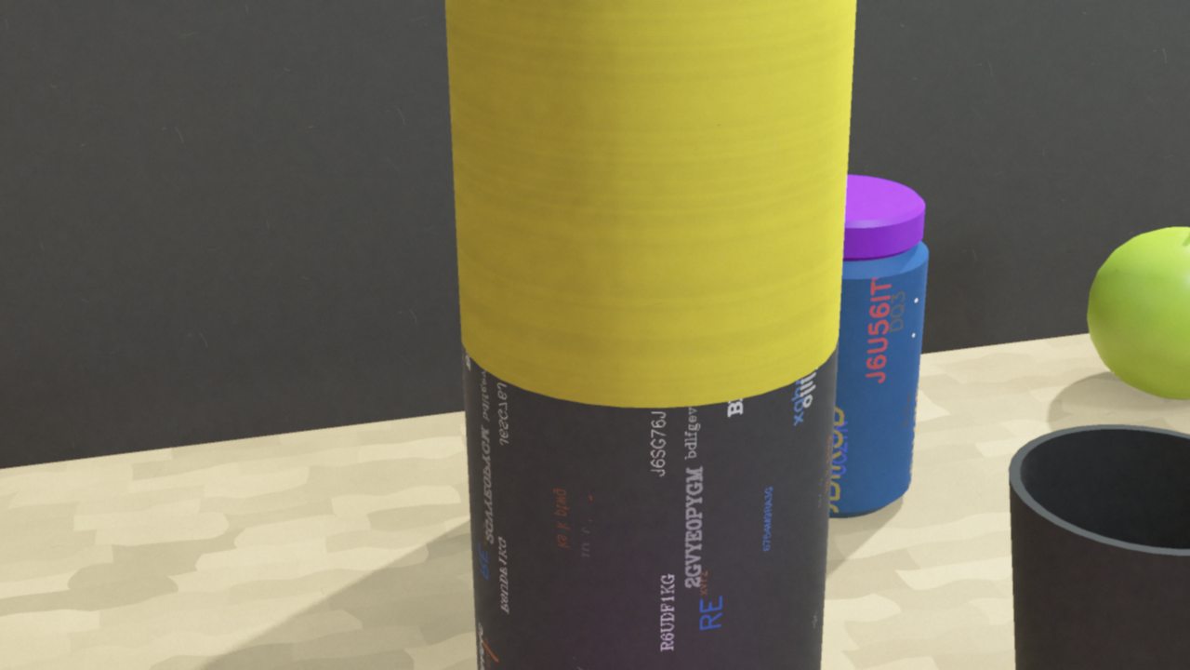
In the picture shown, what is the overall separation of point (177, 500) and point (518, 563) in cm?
29.5

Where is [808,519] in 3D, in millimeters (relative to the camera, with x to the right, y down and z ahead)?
(49, 42, 361)

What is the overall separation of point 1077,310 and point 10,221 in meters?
0.56

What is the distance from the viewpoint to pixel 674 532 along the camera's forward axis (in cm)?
34.1

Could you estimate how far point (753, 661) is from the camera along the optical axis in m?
0.36

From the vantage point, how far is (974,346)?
87.3 cm

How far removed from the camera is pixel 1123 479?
0.46m

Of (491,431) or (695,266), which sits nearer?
(695,266)

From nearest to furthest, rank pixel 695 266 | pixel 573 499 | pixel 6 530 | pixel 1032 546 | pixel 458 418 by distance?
pixel 695 266, pixel 573 499, pixel 1032 546, pixel 6 530, pixel 458 418

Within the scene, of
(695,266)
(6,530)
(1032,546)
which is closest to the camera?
(695,266)

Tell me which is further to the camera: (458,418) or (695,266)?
(458,418)

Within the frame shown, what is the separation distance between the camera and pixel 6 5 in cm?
67.7

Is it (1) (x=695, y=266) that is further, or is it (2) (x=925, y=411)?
(2) (x=925, y=411)

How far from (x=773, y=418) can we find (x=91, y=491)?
372 mm

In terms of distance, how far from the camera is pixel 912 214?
0.56 m

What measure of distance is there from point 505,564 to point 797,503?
0.07 meters

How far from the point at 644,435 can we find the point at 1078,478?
0.18 meters

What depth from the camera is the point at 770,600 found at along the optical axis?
0.36 metres

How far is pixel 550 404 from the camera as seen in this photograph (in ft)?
1.10

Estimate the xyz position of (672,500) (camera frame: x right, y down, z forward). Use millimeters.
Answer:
(17, 35, 338)

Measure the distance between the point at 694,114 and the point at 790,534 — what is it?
0.10 meters

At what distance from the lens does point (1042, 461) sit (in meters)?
0.45

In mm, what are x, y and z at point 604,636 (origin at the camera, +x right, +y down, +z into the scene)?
(2, 67, 353)
